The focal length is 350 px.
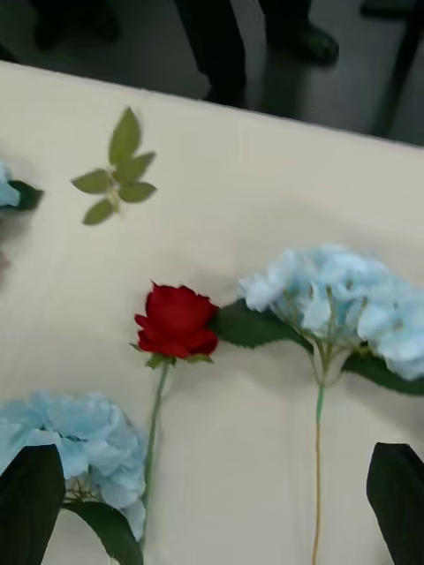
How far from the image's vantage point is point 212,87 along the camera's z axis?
1307 millimetres

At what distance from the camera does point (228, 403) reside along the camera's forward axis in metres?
0.35

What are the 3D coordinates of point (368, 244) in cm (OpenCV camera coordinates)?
(16.3, -4.0, 34.9)

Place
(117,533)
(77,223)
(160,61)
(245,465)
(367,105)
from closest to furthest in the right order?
(117,533) → (245,465) → (77,223) → (367,105) → (160,61)

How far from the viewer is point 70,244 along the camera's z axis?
1.416 feet

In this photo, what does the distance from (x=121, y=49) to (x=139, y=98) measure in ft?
4.26

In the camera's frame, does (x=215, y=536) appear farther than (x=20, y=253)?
No

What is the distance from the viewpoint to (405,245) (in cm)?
34.1

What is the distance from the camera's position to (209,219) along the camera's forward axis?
39.5cm

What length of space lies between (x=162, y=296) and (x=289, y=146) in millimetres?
225

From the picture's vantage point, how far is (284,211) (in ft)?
1.24

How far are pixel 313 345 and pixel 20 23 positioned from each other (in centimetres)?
213.0

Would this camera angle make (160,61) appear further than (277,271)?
Yes

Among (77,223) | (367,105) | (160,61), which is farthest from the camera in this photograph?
(160,61)

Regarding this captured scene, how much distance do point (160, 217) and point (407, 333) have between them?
28.0 cm

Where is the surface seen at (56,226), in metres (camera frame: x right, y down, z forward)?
(-0.194, -0.074, 0.443)

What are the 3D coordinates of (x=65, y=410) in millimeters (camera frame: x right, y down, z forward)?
(-127, 114, 310)

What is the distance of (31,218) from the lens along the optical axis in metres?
0.46

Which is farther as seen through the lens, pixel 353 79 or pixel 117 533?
pixel 353 79

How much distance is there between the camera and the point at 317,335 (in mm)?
319

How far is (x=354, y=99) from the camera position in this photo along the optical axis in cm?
118.8

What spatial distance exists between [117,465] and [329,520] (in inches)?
7.72

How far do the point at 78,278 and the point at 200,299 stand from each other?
17.5 cm
